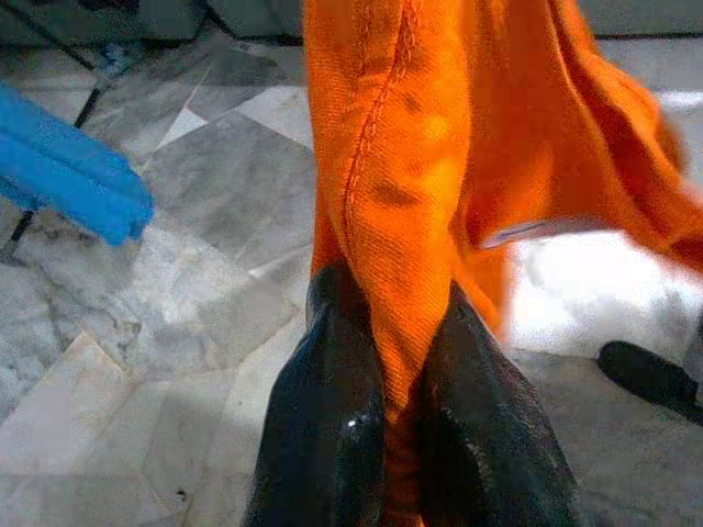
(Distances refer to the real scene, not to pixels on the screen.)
distance between the spot at (177, 156) and the spot at (408, 125) ... 112.7 cm
camera proximity the spot at (93, 182) vs the spot at (448, 357) ... the spot at (448, 357)
the spot at (177, 156) depth from viewpoint ... 108.1 cm
